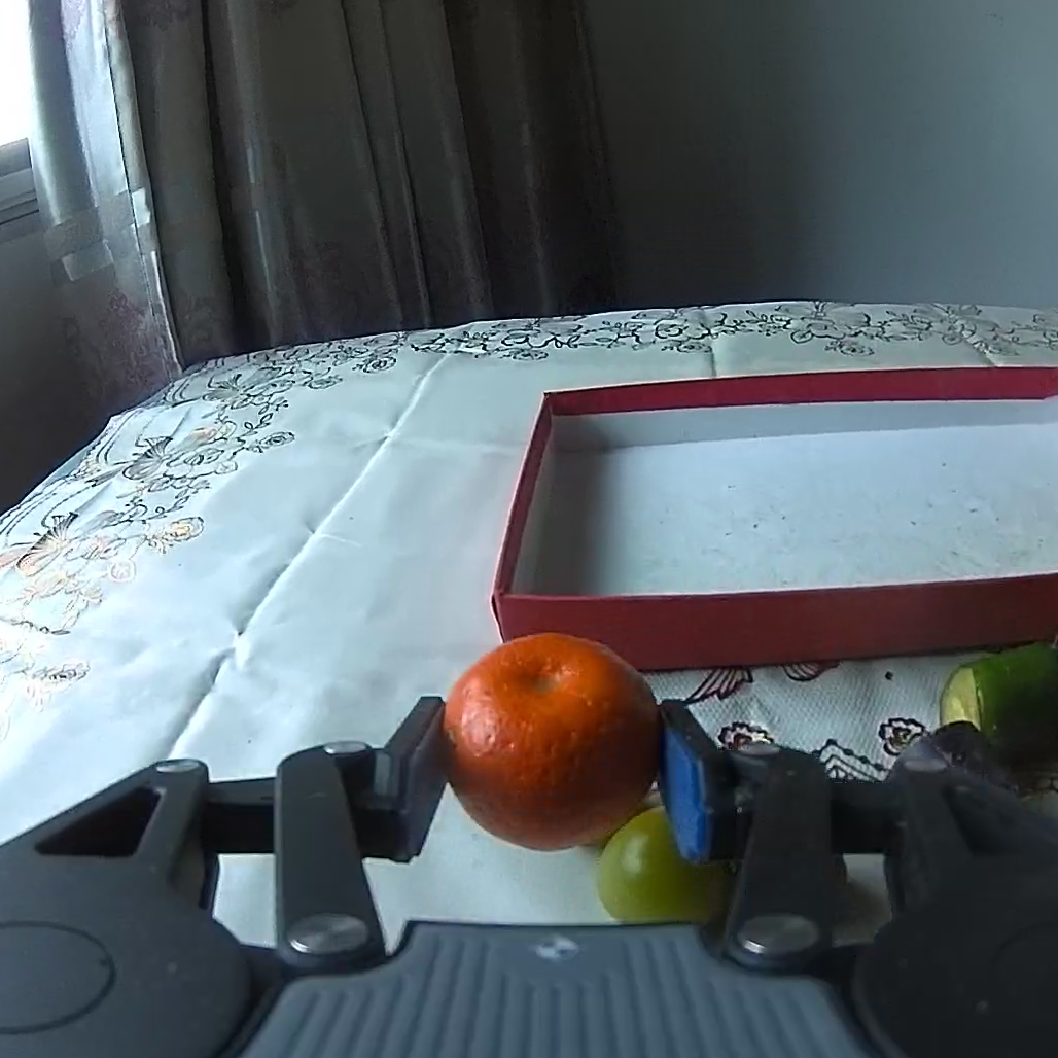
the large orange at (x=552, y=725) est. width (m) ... 0.036
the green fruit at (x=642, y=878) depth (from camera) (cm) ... 16.4
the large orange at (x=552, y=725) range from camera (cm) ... 12.5
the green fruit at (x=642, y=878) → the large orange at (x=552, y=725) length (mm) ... 66
